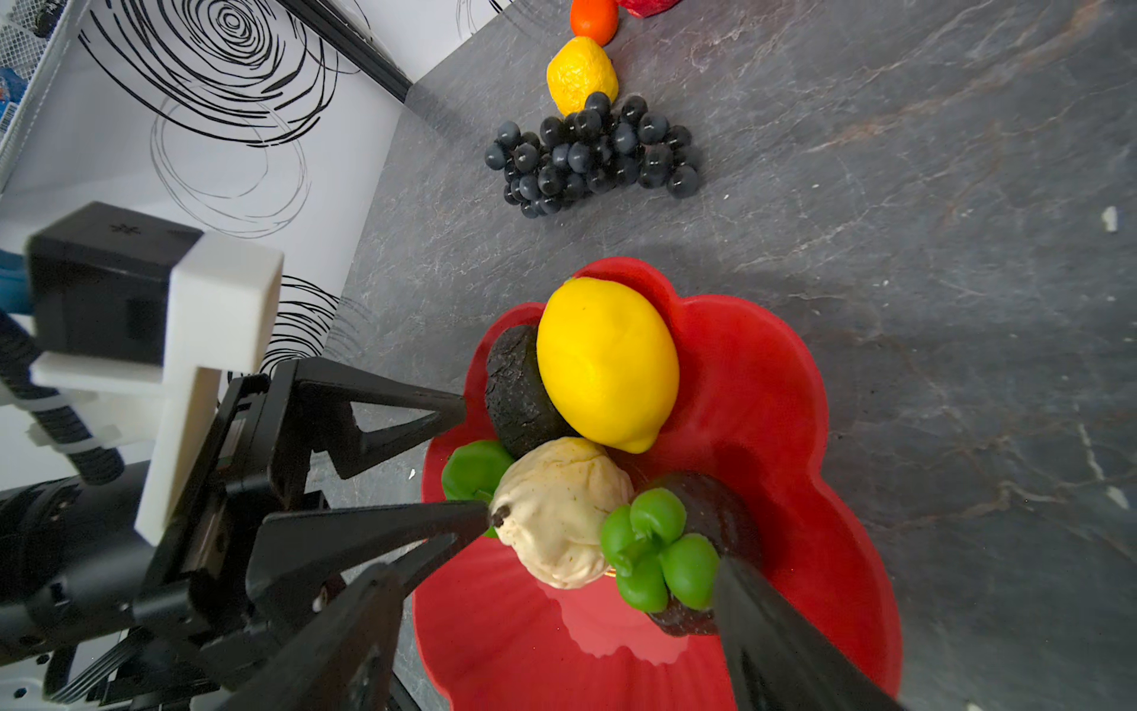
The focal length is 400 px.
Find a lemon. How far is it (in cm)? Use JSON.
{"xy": [606, 346], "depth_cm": 18.3}
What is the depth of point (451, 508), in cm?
15.5
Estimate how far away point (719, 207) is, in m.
0.24
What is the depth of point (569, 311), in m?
0.20
